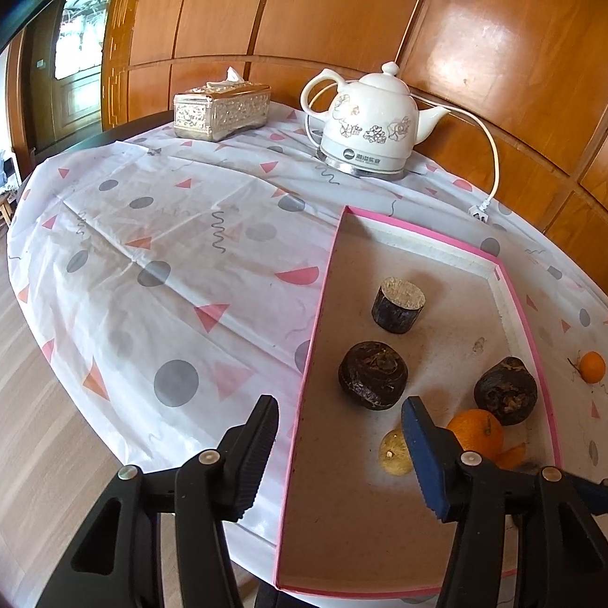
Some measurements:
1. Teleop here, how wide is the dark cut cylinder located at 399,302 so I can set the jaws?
0.032 m
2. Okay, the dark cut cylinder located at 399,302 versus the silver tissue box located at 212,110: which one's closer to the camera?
the dark cut cylinder
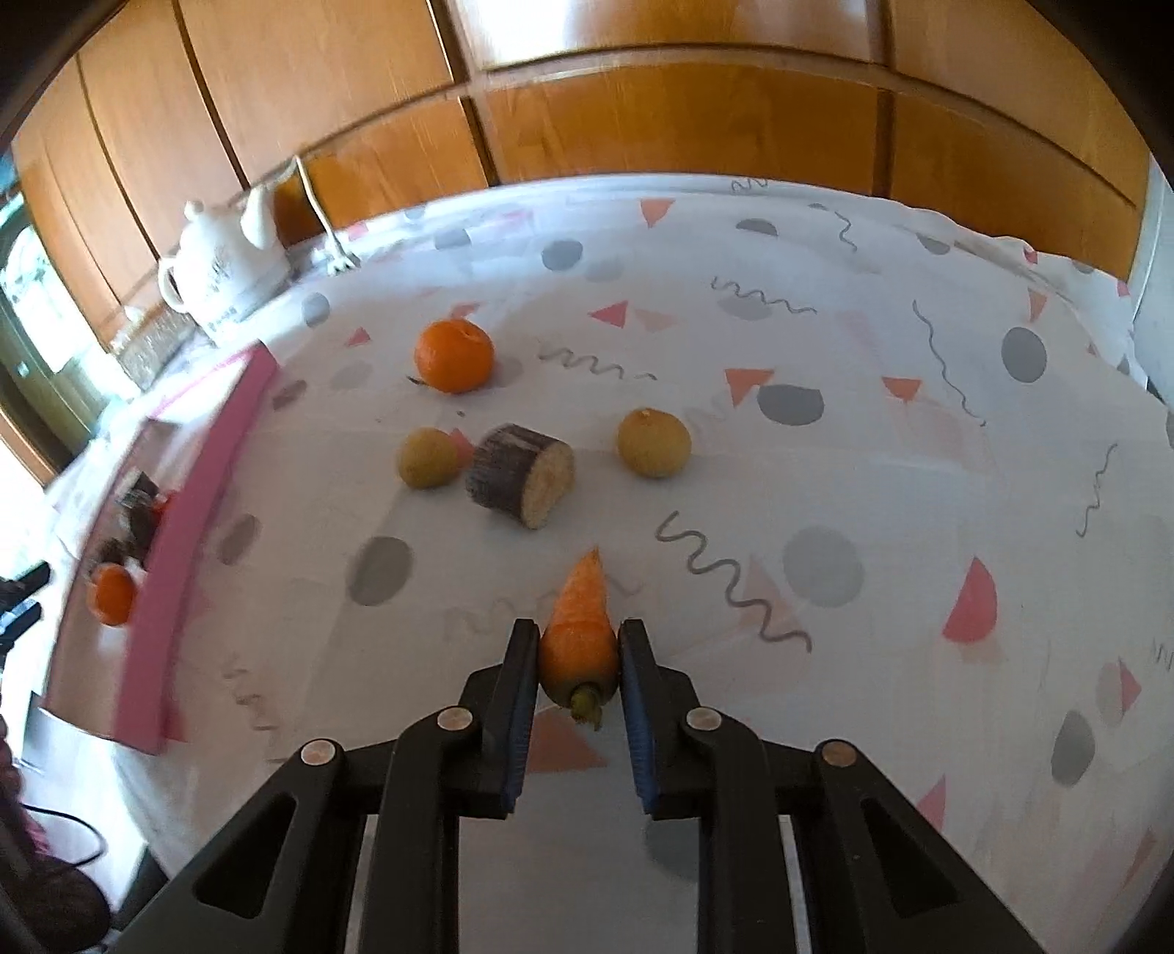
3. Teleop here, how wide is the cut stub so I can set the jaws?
0.036 m
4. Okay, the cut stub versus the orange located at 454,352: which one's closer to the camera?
the cut stub
